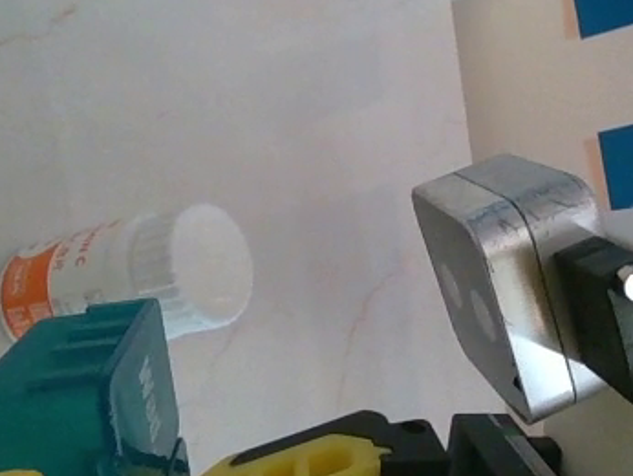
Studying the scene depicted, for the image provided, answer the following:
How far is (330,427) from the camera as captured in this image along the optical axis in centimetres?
17.7

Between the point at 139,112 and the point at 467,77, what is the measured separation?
1.867 ft

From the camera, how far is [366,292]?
0.500 metres

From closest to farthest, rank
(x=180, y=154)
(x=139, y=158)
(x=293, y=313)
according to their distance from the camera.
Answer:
(x=139, y=158), (x=180, y=154), (x=293, y=313)

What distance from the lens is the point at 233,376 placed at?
0.365 m

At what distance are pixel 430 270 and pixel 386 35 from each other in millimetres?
207

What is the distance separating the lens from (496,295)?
0.115 m

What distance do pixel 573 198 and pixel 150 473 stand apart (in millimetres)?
80

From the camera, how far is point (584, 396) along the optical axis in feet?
0.393

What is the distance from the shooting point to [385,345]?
509mm

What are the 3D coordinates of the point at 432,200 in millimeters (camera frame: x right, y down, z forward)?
(22, -7, 133)

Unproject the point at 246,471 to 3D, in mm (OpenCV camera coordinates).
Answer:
(-16, 54, 169)

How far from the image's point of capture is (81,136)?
12.33 inches

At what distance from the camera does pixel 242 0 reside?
1.434 ft

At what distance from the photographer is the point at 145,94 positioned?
351 millimetres

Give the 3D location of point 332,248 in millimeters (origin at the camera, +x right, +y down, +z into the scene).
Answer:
(11, 7, 472)

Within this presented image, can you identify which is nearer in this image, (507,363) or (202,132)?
(507,363)

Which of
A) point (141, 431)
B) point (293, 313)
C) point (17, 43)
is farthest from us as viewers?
point (293, 313)

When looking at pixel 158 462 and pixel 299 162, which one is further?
pixel 299 162

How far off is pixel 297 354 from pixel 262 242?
0.219ft

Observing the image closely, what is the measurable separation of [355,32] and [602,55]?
0.341 m

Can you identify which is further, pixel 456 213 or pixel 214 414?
pixel 214 414

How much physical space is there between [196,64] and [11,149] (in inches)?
5.09
